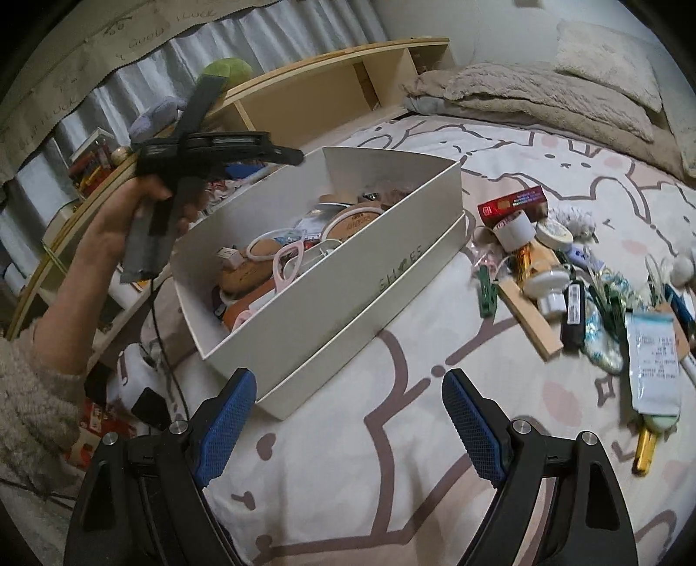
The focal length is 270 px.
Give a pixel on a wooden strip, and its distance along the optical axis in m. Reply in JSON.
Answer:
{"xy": [530, 317], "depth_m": 0.207}

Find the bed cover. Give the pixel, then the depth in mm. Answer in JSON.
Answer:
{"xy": [392, 456], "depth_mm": 183}

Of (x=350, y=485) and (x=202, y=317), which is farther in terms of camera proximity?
(x=202, y=317)

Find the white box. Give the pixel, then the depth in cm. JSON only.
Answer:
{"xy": [349, 296], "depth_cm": 22.1}

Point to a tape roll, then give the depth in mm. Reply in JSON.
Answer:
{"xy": [515, 230], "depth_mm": 234}

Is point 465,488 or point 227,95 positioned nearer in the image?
point 465,488

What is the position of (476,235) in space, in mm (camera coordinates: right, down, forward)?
(167, -85, 322)

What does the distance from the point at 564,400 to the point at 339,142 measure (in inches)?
31.20

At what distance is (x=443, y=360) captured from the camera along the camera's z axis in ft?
0.748

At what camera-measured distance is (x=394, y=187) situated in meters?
0.354

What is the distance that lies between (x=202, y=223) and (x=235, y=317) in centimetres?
18.2

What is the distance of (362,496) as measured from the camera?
0.542 feet

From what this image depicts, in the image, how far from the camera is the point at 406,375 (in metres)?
0.231

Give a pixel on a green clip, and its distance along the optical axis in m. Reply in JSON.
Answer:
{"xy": [487, 291], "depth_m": 0.242}

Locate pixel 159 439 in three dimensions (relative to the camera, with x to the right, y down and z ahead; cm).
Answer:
(-6.1, 4.5, 6.1)

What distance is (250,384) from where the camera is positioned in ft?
0.351

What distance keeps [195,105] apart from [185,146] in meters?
0.049

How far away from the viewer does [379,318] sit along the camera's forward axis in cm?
25.8

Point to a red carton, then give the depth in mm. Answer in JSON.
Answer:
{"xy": [513, 204], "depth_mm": 252}

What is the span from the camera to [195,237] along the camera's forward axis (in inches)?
13.31

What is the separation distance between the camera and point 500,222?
0.873ft

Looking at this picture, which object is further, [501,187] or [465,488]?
[501,187]
